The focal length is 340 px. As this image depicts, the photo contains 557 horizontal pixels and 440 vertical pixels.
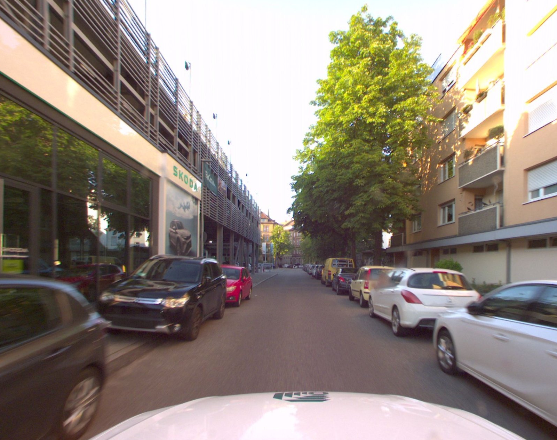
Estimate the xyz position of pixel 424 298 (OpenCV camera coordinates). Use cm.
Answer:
(295, 155, 647)

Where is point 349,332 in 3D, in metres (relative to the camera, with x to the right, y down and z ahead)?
(1.57, 2.43, 7.06)

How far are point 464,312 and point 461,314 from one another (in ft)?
0.21

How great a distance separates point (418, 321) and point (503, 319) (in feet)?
10.2

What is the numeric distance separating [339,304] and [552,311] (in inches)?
386

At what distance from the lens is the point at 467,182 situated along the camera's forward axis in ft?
58.7

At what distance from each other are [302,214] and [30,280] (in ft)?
113

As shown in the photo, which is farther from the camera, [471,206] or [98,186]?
[471,206]

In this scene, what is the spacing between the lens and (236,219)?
31.6 m

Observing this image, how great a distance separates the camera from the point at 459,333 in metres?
4.18

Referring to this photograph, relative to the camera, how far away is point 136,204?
2804 cm

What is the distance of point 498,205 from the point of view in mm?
17446

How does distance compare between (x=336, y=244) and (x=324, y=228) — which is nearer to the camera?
(x=324, y=228)

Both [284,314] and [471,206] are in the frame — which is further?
[471,206]

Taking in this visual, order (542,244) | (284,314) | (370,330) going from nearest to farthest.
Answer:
(370,330), (284,314), (542,244)

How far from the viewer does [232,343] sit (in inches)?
243

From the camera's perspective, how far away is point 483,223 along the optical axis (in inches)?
626

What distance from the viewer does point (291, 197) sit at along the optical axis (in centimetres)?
3807

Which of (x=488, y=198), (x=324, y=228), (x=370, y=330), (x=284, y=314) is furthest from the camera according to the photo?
(x=324, y=228)

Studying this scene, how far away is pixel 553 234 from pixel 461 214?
22.9 ft

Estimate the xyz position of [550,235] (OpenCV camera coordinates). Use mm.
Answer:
(10253, 558, 12176)

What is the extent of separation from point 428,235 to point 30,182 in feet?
74.8

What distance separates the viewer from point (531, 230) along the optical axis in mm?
12114
